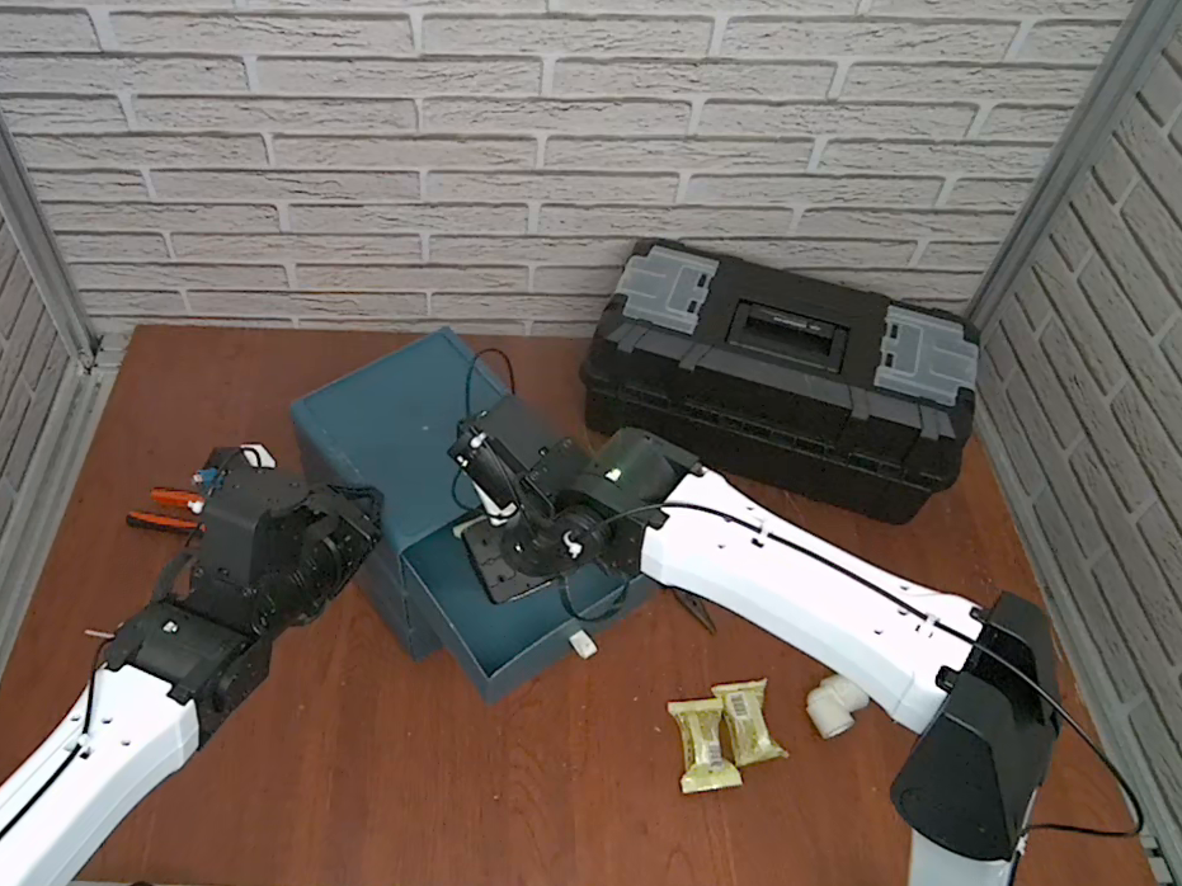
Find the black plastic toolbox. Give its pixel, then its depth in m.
(794, 380), 0.970 m
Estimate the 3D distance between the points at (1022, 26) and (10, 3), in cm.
101.8
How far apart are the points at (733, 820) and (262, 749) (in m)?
0.452
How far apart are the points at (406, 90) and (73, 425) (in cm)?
60.3
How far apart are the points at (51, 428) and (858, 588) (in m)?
1.033
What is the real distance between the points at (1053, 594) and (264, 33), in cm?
106.9
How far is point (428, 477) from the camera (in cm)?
81.8
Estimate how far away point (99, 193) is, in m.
1.094
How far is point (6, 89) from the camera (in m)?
0.989
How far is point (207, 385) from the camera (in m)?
1.196
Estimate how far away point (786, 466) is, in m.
1.001
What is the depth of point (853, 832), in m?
0.849
